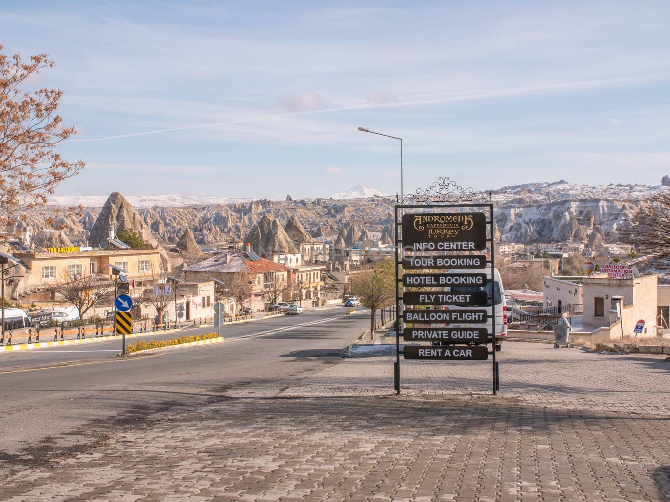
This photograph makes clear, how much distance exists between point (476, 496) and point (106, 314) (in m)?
44.7

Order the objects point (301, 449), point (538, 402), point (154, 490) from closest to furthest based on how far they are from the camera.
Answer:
point (154, 490), point (301, 449), point (538, 402)

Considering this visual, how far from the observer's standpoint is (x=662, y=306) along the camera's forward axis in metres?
40.6

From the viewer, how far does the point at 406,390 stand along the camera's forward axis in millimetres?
11305

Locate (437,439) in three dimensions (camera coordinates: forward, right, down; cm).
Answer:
(753, 125, 229)

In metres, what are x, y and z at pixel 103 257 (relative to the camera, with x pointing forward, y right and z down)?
(59.97, -22.40, 0.63)

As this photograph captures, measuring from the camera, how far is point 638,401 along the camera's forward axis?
10227 millimetres

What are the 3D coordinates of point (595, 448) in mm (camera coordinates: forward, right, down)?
(7172, 3008, 2282)

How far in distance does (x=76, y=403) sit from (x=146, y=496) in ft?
18.0

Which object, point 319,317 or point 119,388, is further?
point 319,317

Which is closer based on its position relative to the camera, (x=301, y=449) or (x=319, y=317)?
(x=301, y=449)

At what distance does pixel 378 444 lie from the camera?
732 centimetres

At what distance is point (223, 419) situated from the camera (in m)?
9.16

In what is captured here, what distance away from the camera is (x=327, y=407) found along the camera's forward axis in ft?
32.3

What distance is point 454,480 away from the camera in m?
5.98

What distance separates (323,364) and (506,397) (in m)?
8.02

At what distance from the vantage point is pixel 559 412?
930 centimetres

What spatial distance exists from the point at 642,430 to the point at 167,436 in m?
6.18

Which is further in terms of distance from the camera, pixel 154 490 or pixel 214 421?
pixel 214 421

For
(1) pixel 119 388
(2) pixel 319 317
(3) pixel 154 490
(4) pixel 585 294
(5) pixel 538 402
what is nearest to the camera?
(3) pixel 154 490

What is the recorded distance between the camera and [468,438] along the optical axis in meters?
7.61

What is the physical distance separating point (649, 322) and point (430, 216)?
30.4 meters

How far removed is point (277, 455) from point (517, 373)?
8.54 m
